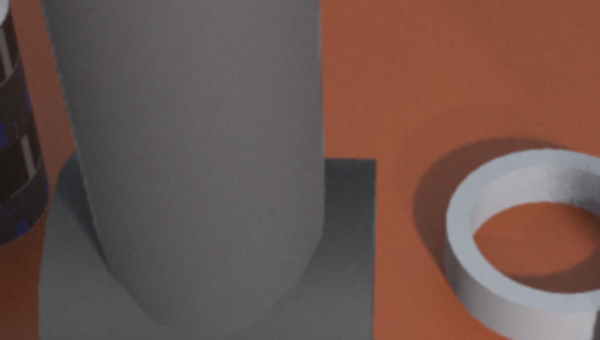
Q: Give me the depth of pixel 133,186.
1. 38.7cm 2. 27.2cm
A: 1.
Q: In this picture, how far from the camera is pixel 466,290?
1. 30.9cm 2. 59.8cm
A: 2.
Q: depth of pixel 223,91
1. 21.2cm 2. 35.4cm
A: 2.
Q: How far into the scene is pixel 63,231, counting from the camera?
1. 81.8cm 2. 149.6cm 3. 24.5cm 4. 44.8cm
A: 4.
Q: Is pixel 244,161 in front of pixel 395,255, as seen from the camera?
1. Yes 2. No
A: 1.
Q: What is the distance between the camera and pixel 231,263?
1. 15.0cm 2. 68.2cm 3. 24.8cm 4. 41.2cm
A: 4.
